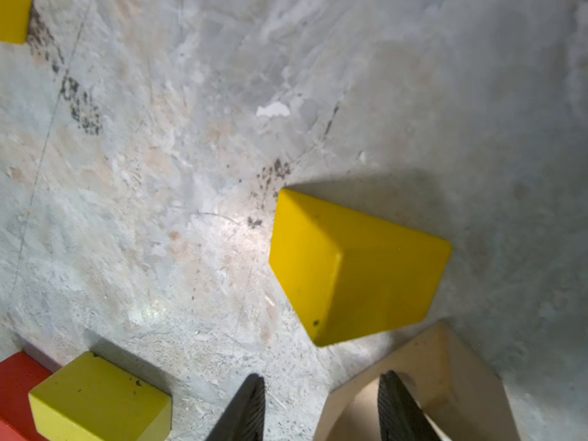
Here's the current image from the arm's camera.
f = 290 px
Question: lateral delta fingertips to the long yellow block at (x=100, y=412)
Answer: Left by 103 mm.

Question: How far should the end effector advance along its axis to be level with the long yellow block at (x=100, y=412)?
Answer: Approx. 23 mm.

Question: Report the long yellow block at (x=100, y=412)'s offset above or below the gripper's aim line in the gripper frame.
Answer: Down by 50 mm.

